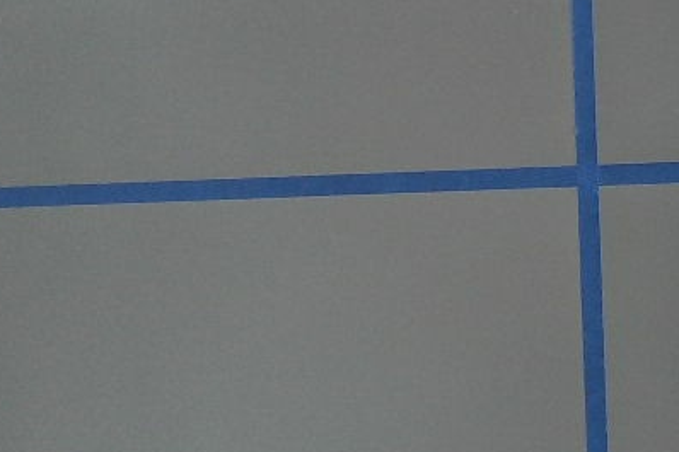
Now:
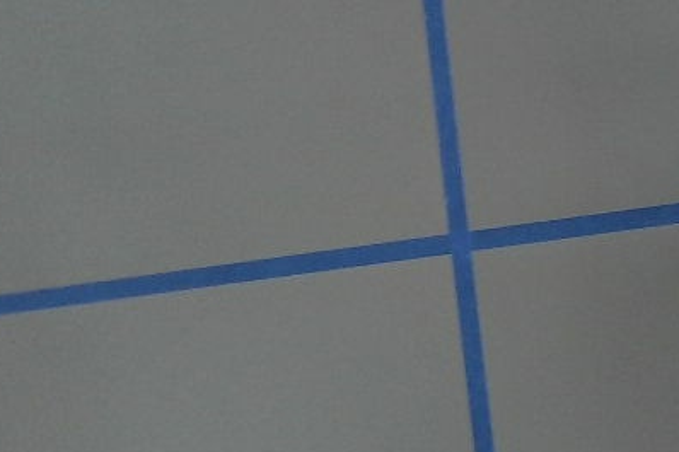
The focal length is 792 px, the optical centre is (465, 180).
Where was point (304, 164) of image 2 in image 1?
[433, 78]
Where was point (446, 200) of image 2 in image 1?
[577, 130]
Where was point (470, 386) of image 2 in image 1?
[582, 325]
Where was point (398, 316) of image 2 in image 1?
[515, 246]
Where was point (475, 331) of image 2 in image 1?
[593, 269]
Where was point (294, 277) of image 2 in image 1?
[411, 195]
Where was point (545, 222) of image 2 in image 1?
[678, 163]
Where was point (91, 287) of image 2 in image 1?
[198, 185]
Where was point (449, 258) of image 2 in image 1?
[575, 191]
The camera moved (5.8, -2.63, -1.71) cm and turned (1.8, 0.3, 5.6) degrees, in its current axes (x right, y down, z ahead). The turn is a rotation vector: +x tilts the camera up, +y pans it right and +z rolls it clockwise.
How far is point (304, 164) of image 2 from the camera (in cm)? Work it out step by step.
Match in image 1: (433, 78)
Lens distortion: small
With the camera's turn undone = (433, 78) rotated by (-1.8, -0.3, -5.6) degrees = (420, 107)
Parallax in x = 420 − 304 = 116 px
Pixels from centre = 420 − 465 = -45 px
Depth = (focal length × move right − pixels from centre × move ahead) / parallax = (792 × 5.8 − (-45) × (-1.71)) / 116 = (4593.6 − 76.95) / 116 = 4516.65 / 116 = 38.9 cm
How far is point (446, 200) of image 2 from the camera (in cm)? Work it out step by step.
Match in image 1: (577, 130)
Lens distortion: small
With the camera's turn undone = (577, 130) rotated by (-1.8, -0.3, -5.6) degrees = (568, 144)
Parallax in x = 568 − 446 = 122 px
Pixels from centre = 568 − 465 = 103 px
Depth = (focal length × move right − pixels from centre × move ahead) / parallax = (792 × 5.8 − 103 × (-1.71)) / 122 = (4593.6 − (-176.13)) / 122 = 4769.73 / 122 = 39.1 cm
